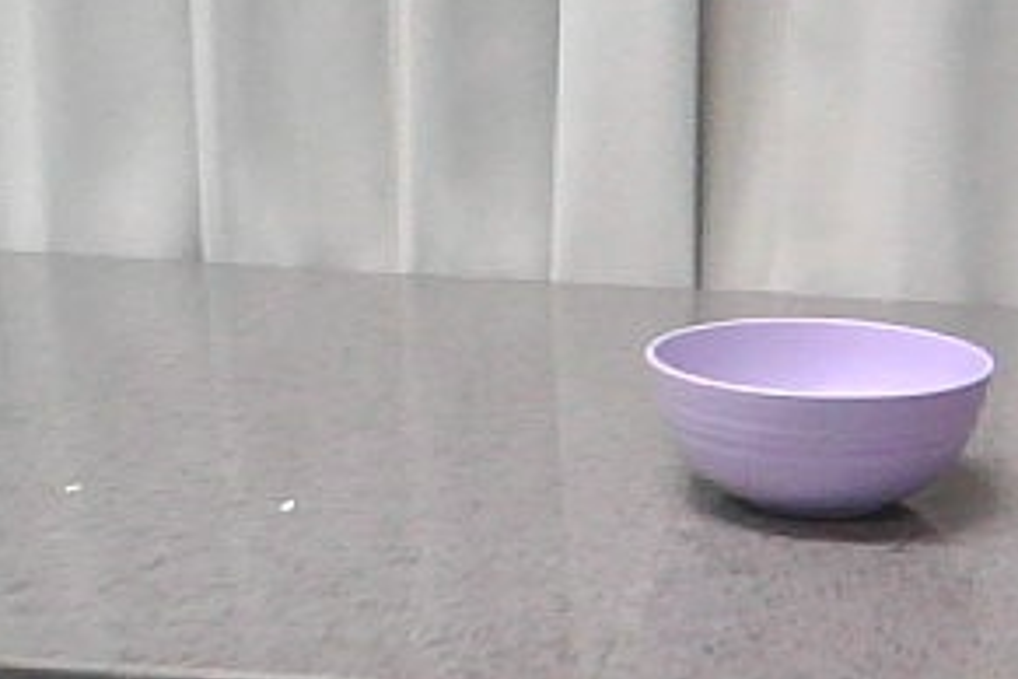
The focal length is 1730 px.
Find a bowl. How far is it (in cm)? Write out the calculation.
Location: (806, 414)
Edges: (666, 418), (977, 418)
Span in pixels = 977 - 666 = 311 px
Physical span ~ 11.4 cm
Distance from the camera = focal length * physical span / span in pixels = 1730 * 11.4 / 311 = 63.4 cm
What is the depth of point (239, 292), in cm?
102.7
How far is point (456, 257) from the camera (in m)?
1.116
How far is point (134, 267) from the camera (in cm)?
109.0
